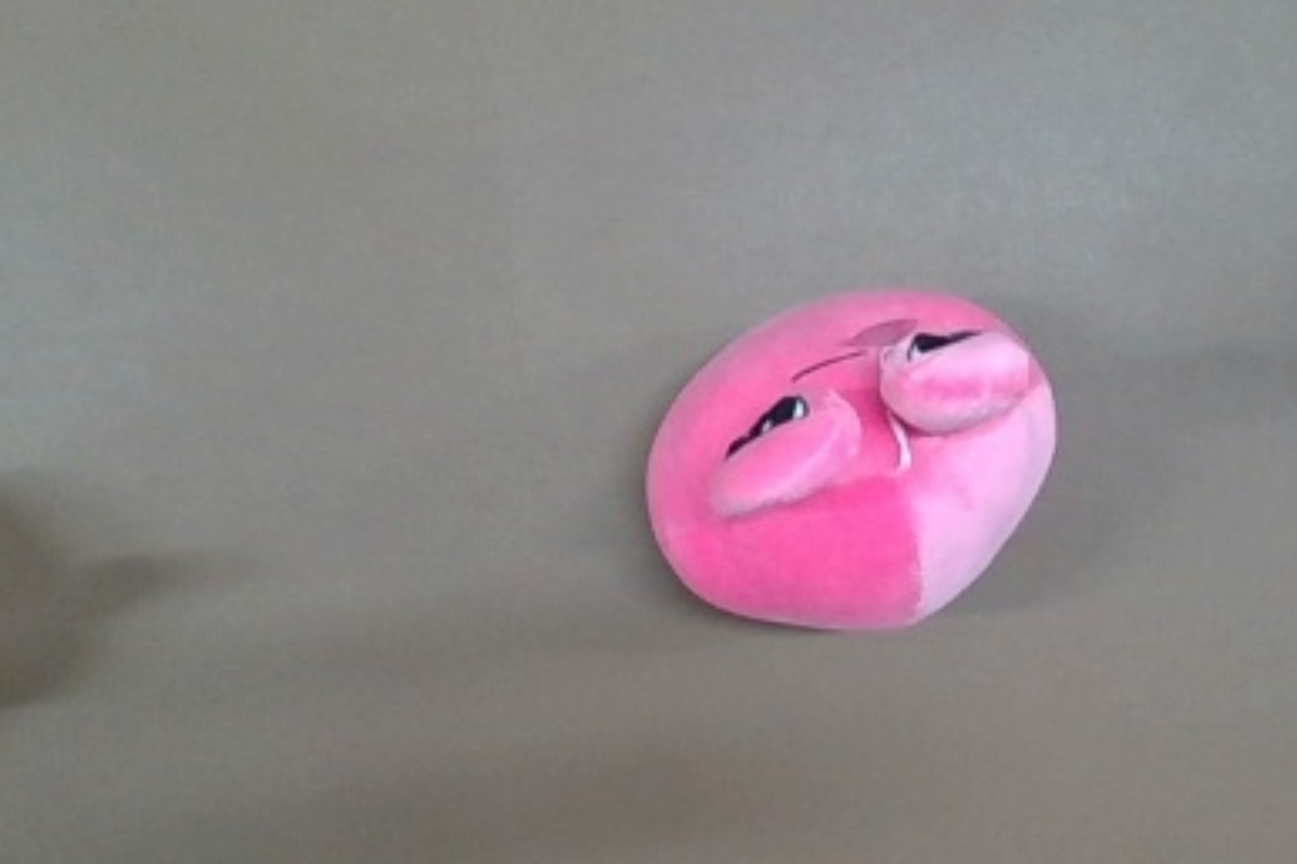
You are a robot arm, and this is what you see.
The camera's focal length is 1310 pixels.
How wide is the toy near 855,458, so I know how far to open the claw? No need to be exact. 7 in
I'd like the distance from the camera to the toy near 855,458. No need to be exact. 20 in
